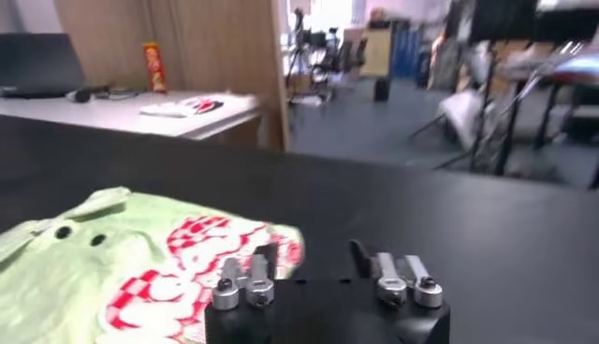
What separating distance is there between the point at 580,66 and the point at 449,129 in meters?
1.82

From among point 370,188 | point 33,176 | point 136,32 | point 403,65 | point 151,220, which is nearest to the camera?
point 151,220

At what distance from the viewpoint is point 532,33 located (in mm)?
1602

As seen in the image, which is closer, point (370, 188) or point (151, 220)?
point (151, 220)

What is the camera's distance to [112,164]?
0.57 meters

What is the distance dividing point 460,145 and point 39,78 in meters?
3.10

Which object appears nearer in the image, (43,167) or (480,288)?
(480,288)

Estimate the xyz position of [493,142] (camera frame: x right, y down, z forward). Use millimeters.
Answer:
(1398, -252, 2219)

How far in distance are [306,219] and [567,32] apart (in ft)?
12.31

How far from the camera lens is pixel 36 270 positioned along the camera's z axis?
0.838ft

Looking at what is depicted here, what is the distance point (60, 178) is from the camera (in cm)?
52.0

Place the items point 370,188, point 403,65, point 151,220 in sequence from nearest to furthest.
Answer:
point 151,220, point 370,188, point 403,65

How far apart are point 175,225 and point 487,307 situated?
0.941 ft

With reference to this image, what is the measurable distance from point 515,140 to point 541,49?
1.06 meters

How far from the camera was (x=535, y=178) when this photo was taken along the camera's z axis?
222.2 centimetres

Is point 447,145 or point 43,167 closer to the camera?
point 43,167

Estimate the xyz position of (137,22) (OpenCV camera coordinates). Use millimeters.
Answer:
(-900, -846, 1671)

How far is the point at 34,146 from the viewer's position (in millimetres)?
691

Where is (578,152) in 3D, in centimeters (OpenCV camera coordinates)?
(238.1, -20.9, 261.3)

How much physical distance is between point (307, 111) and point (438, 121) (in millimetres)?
1771

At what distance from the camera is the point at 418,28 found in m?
6.31

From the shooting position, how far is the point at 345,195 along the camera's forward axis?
42.4cm

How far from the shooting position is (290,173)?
500 millimetres
